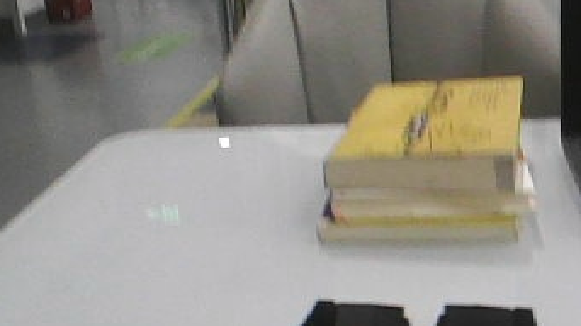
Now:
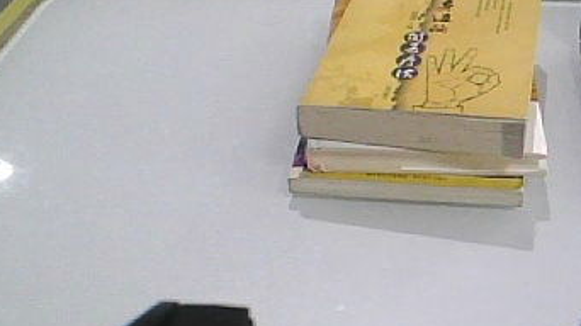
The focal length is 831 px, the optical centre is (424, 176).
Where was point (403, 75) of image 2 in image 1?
[410, 139]
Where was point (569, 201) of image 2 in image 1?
[560, 236]
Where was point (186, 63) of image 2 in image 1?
[224, 172]
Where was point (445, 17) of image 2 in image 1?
[443, 104]
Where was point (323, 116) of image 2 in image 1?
[346, 168]
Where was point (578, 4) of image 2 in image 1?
[556, 119]
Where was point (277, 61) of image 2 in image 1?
[302, 167]
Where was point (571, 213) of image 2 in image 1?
[562, 243]
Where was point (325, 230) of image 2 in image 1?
[350, 263]
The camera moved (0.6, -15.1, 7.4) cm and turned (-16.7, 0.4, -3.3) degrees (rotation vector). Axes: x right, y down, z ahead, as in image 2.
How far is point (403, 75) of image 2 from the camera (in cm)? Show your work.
Match in image 1: (410, 139)
Lens distortion: small
Without the rotation = (410, 139) rotated by (16.7, -0.4, 3.3) degrees = (413, -115)
Parallax in y = -115 - 75 = -190 px
Pixels from centre = -115 - 176 = -291 px
Depth = (focal length * move down - pixels from centre * move ahead) / parallax = (831 * (-15.1) - (-291) * 7.4) / (-190) = (-12548.1 - (-2153.4)) / (-190) = -10394.7 / (-190) = 54.7 cm
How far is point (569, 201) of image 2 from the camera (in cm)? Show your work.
Match in image 1: (560, 236)
Lens distortion: small
Without the rotation = (560, 236) rotated by (16.7, -0.4, 3.3) degrees = (560, -1)
Parallax in y = -1 - 201 = -202 px
Pixels from centre = -1 - 176 = -177 px
Depth = (focal length * move down - pixels from centre * move ahead) / parallax = (831 * (-15.1) - (-177) * 7.4) / (-202) = (-12548.1 - (-1309.8)) / (-202) = -11238.3 / (-202) = 55.6 cm
